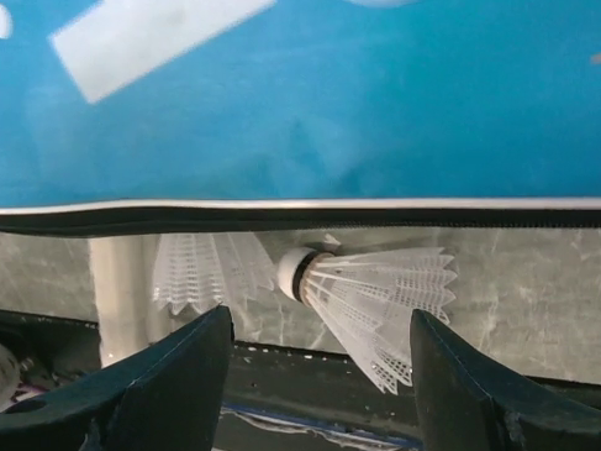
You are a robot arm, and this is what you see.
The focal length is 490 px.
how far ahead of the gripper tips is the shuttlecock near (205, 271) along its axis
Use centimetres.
about 5.3 cm
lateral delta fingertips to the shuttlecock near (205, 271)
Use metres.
left 0.054 m
